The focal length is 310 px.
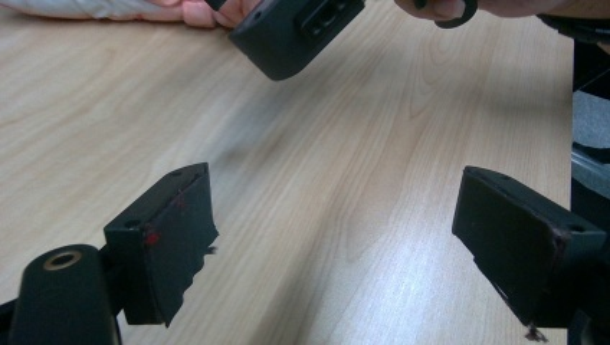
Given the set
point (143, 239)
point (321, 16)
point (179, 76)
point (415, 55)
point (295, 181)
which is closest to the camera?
point (143, 239)

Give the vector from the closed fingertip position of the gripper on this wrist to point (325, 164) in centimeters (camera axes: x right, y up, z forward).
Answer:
(0.4, 1.3, 9.5)

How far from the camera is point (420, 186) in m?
0.21

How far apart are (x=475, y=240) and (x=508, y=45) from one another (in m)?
0.31

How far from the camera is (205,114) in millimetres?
215

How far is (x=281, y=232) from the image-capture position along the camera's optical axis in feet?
0.59

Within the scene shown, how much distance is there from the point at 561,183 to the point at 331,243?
184mm

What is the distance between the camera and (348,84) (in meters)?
0.25

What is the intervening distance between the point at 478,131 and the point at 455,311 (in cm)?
14.3

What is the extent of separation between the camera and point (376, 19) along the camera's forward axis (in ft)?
1.00

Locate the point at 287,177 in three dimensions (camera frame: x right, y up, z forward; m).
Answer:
(-0.011, -0.003, 0.199)

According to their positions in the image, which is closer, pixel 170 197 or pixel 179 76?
pixel 170 197

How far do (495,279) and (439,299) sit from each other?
4.02 inches

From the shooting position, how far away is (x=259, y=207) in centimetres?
18.6

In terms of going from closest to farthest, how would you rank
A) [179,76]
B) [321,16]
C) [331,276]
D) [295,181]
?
[321,16]
[331,276]
[295,181]
[179,76]

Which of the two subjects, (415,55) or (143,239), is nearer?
(143,239)

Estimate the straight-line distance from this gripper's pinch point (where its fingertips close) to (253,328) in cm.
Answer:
8.6

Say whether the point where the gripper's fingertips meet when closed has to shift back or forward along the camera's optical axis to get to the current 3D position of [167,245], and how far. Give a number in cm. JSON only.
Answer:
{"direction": "back", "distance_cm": 4.1}

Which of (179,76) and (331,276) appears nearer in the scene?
(331,276)

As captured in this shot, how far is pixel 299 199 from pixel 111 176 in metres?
0.11

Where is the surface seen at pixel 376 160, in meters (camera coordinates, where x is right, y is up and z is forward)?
(0.049, 0.009, 0.216)

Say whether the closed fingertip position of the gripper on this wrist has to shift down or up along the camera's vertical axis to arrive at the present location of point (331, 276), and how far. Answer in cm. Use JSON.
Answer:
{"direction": "down", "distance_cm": 4.9}

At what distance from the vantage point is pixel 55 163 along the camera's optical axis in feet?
0.60

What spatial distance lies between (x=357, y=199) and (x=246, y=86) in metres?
0.12

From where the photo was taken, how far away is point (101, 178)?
7.11 inches

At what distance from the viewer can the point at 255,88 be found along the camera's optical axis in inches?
9.25

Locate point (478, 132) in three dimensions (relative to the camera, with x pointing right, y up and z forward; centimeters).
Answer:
(13.6, 3.1, 24.4)
